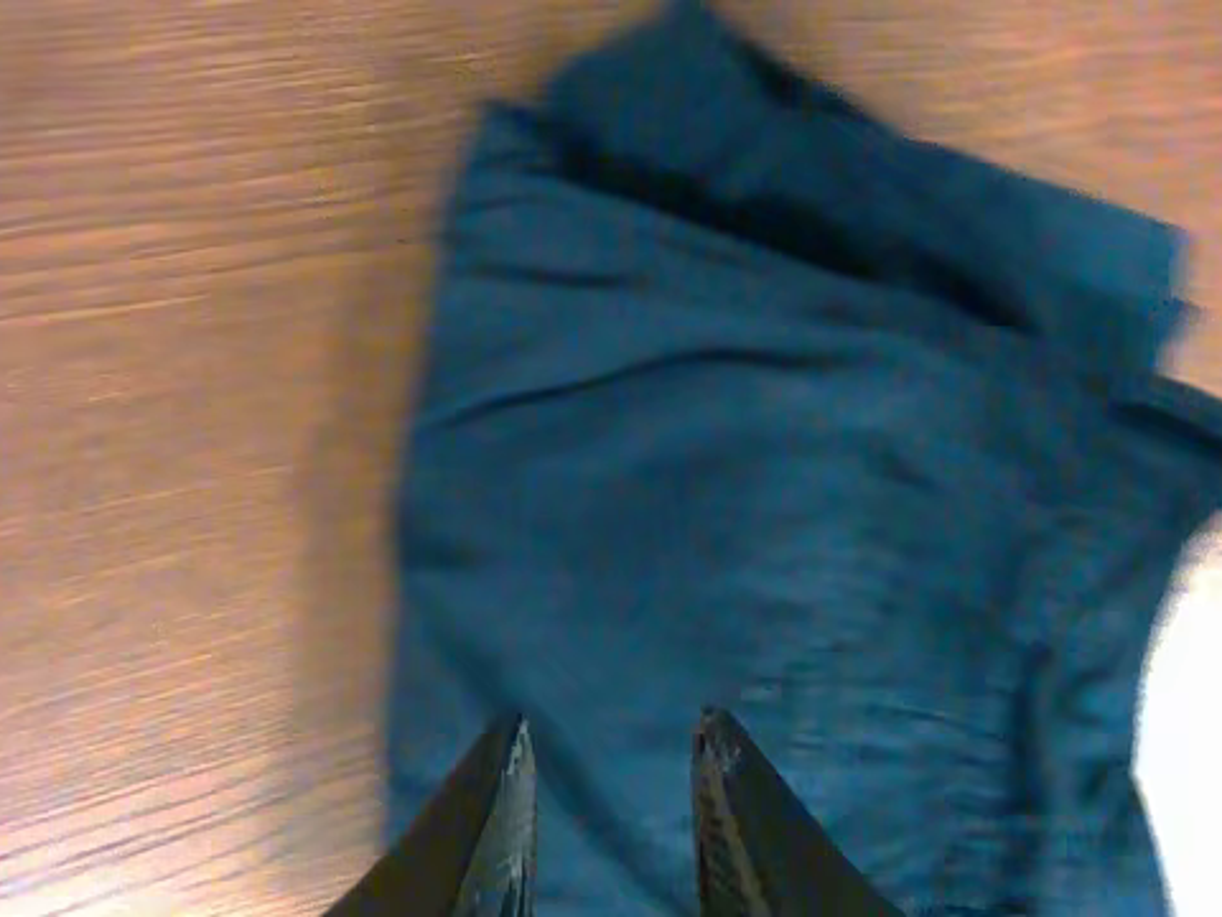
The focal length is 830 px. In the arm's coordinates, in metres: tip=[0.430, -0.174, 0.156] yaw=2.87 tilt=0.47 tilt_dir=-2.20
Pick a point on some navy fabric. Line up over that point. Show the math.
Navy fabric: at (818, 475)
Spot straight below the gripper: (524, 560)
Error right in the picture ≈ 0.097 m
Error up in the picture ≈ 0.027 m
Picture right, in the arm's axes = (cos(yaw), sin(yaw)) = (cos(2.87), sin(2.87)) = (-0.963, 0.268)
Picture up, in the arm's axes = (-sin(yaw), cos(yaw)) = (-0.268, -0.963)
Move = error right × picture right + error up × picture up = 0.097 × (-0.963, 0.268) + 0.027 × (-0.268, -0.963) = (-0.101, 0.000) m
Goal = tip + move = (0.430, -0.174) + (-0.101, 0.000) = (0.329, -0.174) m
Distance to move = √((-0.101)² + 0.000²) = 0.101 m
Lined up to begin with (within 0.02 m)? 0.101 ≥ 0.02, so no
